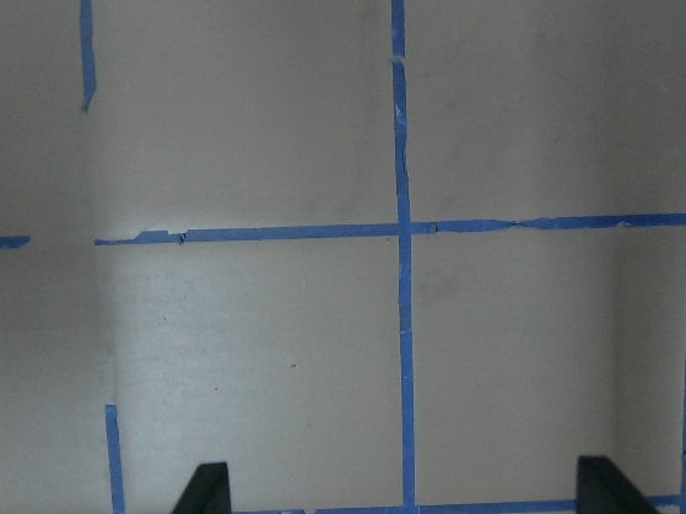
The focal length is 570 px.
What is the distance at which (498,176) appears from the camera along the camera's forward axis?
452 mm

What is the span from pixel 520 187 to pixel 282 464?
302 mm

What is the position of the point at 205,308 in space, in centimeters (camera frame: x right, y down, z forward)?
(-11.2, 4.2, 46.6)

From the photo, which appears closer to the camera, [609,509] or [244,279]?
[609,509]

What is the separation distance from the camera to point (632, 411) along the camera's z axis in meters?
0.466

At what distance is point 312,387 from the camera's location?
0.470m

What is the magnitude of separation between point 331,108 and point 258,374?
0.224m

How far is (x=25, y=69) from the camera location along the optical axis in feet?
1.483

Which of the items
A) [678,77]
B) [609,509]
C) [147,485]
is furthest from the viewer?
[147,485]

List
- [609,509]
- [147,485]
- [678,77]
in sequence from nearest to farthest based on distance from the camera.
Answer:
[609,509]
[678,77]
[147,485]

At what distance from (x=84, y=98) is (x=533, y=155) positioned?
35.8 cm

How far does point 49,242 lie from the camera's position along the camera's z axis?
46.3 centimetres

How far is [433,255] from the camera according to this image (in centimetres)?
45.8

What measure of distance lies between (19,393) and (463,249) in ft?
1.261

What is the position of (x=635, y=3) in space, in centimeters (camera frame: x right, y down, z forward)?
(22.9, -20.0, 43.8)

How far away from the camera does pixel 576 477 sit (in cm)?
47.2

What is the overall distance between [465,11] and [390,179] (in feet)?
0.467

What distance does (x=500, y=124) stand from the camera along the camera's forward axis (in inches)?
17.65

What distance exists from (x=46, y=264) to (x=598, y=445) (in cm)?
48.0

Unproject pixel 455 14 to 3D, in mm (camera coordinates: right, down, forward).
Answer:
(88, -190, 442)

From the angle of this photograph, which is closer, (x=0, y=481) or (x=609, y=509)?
(x=609, y=509)

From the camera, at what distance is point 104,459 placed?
478 millimetres

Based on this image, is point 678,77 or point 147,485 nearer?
point 678,77
